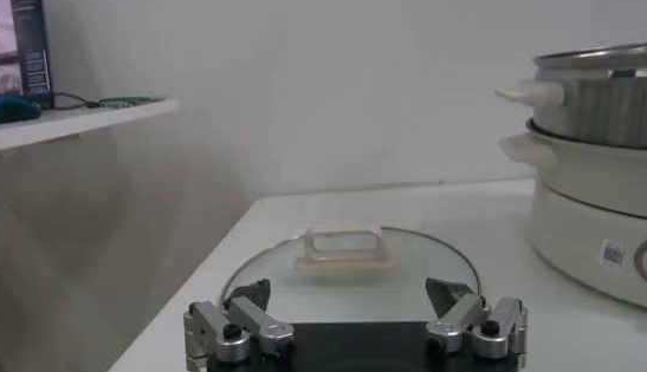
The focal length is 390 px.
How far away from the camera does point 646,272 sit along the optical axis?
31.7 centimetres

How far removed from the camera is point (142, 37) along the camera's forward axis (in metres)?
0.744

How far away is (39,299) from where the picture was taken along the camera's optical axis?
98.1cm

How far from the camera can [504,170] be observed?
71.1 cm

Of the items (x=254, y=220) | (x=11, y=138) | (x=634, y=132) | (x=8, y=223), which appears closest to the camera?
(x=634, y=132)

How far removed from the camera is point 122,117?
513 millimetres

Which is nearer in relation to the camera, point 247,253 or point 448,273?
point 448,273

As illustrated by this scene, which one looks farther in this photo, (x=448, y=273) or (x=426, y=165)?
(x=426, y=165)

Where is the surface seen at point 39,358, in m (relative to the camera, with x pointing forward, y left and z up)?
(1.051, 0.776, -0.471)

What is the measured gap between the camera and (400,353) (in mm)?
154

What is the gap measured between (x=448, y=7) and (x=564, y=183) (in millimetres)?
402

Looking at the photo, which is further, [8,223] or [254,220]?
[8,223]

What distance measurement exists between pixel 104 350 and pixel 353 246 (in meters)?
0.875

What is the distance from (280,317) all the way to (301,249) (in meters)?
0.146

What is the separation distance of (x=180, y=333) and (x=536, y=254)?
0.406m

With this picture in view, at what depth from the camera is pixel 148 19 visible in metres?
0.733

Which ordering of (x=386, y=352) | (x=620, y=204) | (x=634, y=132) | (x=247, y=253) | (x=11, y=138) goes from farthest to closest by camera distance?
1. (x=247, y=253)
2. (x=11, y=138)
3. (x=620, y=204)
4. (x=634, y=132)
5. (x=386, y=352)

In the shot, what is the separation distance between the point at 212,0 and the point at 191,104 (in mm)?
194

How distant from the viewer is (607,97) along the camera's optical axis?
31.4cm

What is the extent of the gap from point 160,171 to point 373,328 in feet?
2.465

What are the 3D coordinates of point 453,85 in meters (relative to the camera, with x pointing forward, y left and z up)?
(0.682, -0.229, 0.176)

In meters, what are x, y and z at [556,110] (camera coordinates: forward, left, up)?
(0.369, -0.224, 0.072)

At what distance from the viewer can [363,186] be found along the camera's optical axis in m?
0.762
